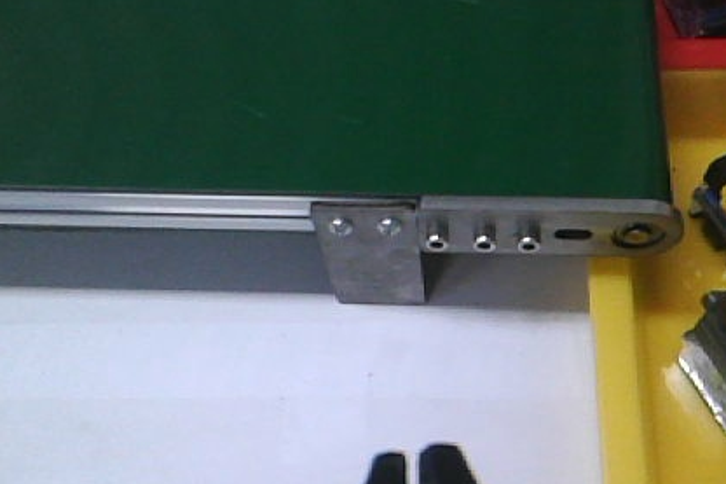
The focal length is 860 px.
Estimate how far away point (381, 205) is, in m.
0.266
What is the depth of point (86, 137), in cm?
28.2
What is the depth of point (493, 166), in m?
0.269
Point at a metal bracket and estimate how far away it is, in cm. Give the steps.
Location: (367, 240)
Edge pixels: (322, 254), (418, 252)
Apparent span = sqrt((418 - 322)**2 + (254 - 252)**2) = 96 px
Physical span ~ 3.3 cm
Distance = focal length * physical span / apparent span = 860 * 3.3 / 96 = 29.6 cm
